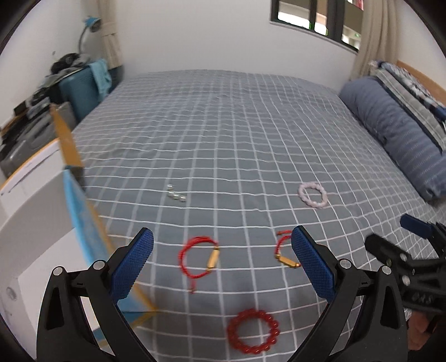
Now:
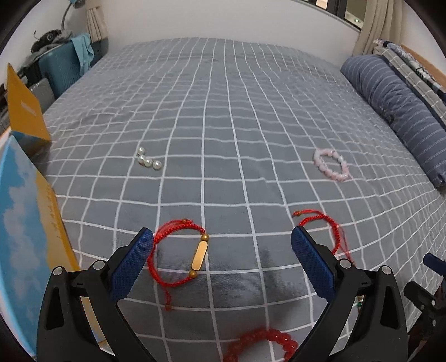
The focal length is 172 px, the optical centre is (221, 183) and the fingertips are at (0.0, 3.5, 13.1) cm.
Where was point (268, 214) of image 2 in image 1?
[259, 233]
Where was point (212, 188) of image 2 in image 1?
[222, 215]
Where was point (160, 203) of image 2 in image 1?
[186, 225]
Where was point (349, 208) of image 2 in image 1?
[323, 229]
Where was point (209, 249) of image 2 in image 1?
[219, 255]
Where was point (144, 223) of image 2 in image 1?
[175, 238]
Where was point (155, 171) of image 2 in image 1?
[181, 203]
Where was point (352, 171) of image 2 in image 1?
[332, 199]
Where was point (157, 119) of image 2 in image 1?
[178, 159]
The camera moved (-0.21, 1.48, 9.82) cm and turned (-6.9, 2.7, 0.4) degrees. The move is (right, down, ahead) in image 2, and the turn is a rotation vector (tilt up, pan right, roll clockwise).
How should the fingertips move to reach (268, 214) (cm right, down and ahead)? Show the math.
Same point in image 1: (259, 233)
Lens distortion: small
Without the rotation = (259, 233) rotated by (6.9, -2.7, -0.4) degrees = (250, 211)
Disparity in x = 250 - 268 = -18 px
Pixels from centre = 250 - 221 = 29 px
Depth = (focal length * move right - pixels from centre * move ahead) / disparity = (172 * (-0.21) - 29 * 9.82) / (-18) = (-36.12 - 284.78) / (-18) = -320.9 / (-18) = 17.8 cm
Right of the camera ≈ 5.0 cm
Down from the camera ≈ 3.3 cm
From the fingertips = (right, down, depth) - fingertips = (5.0, 3.3, 17.8) - (0.0, 3.5, 13.1) = (5.0, -0.2, 4.7) cm
Is that point where the fingertips would close? no
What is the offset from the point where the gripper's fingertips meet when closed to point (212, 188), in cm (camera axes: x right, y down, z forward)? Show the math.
Same point in image 1: (222, 215)
Lens distortion: small
Without the rotation = (222, 215) rotated by (6.9, -2.7, -0.4) degrees = (214, 194)
Disparity in y = 194 - 188 = 6 px, too small to triangulate
Depth by eye ≈ 20.1 cm
Right of the camera = (x - centre x) * depth / focal length = (212 - 221) * 20.1 / 172 = -1.1 cm
Down from the camera = (y - centre y) * depth / focal length = (188 - 183) * 20.1 / 172 = 0.6 cm
From the fingertips = (right, down, depth) - fingertips = (-1.1, 0.6, 20.1) - (0.0, 3.5, 13.1) = (-1.1, -2.9, 7.0) cm
Is that point where the fingertips would close? no
